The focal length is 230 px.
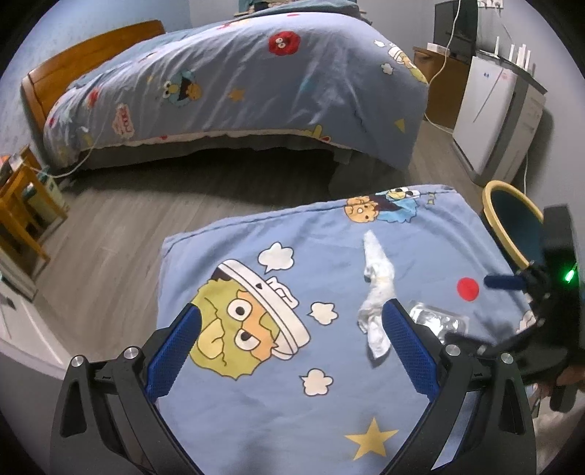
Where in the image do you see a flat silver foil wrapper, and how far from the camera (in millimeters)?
[439, 320], 218 millimeters

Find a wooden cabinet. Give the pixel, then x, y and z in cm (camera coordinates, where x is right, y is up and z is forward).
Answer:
(442, 88), at (92.2, 94.0, 90.3)

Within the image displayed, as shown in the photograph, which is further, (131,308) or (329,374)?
(131,308)

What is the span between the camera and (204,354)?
0.692ft

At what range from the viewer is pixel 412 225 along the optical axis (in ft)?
1.008

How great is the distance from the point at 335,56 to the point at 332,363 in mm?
575

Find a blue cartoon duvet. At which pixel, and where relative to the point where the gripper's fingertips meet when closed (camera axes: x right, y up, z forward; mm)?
[256, 80], offset (-89, 431, 318)

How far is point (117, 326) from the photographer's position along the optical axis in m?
0.442

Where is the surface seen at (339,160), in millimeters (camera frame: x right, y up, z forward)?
(125, 213, 559)

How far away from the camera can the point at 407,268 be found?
0.269 metres

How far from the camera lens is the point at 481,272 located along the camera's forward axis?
245 mm

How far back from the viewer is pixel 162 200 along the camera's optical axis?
28.11 inches

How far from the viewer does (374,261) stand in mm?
268

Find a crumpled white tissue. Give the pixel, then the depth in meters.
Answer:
[377, 292], 0.220 meters

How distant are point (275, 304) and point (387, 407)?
0.174m

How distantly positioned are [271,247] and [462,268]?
276mm

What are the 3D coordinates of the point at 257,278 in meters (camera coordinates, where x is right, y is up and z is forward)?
(-0.042, -0.046, 0.268)

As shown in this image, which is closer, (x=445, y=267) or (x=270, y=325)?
(x=270, y=325)

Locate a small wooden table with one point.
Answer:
(22,205)

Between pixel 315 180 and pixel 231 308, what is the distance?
0.579 m

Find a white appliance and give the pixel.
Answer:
(494, 121)

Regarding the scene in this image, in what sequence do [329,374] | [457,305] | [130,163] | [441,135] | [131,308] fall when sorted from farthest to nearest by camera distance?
[441,135] > [130,163] > [131,308] > [457,305] > [329,374]

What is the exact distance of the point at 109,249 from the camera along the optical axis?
1.953ft
